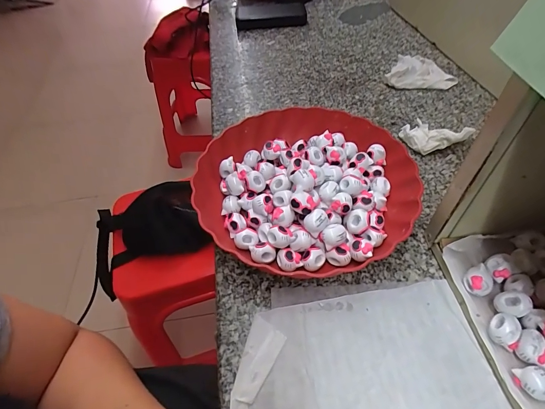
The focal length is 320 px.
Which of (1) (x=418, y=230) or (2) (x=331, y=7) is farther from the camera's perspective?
(2) (x=331, y=7)

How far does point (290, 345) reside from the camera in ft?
0.935

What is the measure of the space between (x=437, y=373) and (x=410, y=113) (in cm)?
38.3

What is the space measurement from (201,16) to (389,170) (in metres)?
1.137

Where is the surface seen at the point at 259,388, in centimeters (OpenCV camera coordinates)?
(-1.1, 15.1, 26.6)

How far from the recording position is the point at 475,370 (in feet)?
0.886

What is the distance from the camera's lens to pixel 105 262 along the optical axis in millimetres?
730

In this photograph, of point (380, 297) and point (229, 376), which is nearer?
point (229, 376)

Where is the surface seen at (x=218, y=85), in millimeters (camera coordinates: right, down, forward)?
(-102, -224, 609)

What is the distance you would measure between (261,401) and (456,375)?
0.163 meters

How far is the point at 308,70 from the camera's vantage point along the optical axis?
24.50 inches

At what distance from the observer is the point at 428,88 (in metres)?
0.553

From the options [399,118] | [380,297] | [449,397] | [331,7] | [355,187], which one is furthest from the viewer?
[331,7]

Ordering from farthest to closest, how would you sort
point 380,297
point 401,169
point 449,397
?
point 401,169, point 380,297, point 449,397

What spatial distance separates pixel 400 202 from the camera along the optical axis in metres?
0.364

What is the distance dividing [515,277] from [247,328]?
246 mm

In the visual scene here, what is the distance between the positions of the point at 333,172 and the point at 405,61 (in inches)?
14.63

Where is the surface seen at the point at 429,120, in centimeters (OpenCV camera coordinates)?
(24.0, -12.9, 49.8)

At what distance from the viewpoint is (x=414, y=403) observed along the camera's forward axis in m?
0.255

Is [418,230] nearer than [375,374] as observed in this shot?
No

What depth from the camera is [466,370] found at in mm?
270

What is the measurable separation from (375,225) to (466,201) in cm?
9.1

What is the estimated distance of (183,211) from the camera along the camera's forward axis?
670 millimetres
